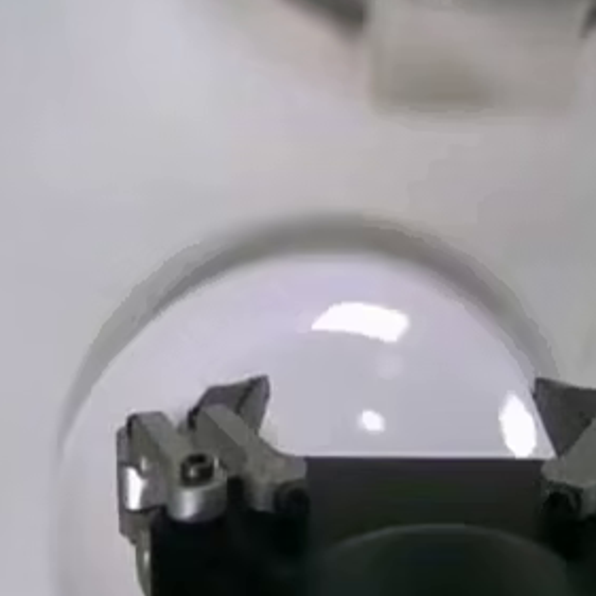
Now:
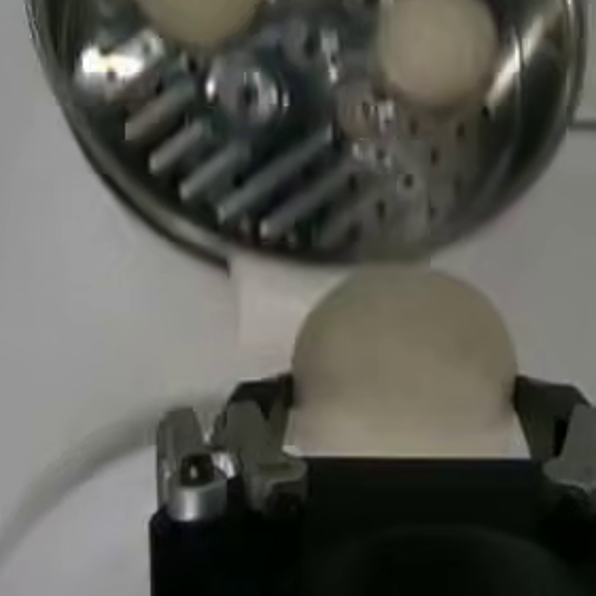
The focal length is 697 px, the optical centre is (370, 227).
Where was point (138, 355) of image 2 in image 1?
[233, 170]
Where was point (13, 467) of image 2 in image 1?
[100, 290]
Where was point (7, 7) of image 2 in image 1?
out of view
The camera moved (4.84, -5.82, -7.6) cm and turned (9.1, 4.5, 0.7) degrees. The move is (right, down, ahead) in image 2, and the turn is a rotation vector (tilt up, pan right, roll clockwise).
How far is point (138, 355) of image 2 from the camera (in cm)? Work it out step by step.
Match in image 1: (233, 170)
Lens distortion: small
Without the rotation = (233, 170) rotated by (-9.1, -4.5, -0.7) degrees = (175, 283)
Shift in y = 283 - 355 = -72 px
Pixels from centre = 283 - 227 = 56 px
Depth = (focal length · move down - pixels from centre · move ahead) / shift = (697 · (-5.82) - 56 · (-7.6)) / (-72) = (-4056.54 - (-425.6)) / (-72) = -3630.94 / (-72) = 50.4 cm
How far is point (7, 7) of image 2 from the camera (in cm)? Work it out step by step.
Match in image 1: out of view, so can't triangulate
Depth ≈ 52.5 cm
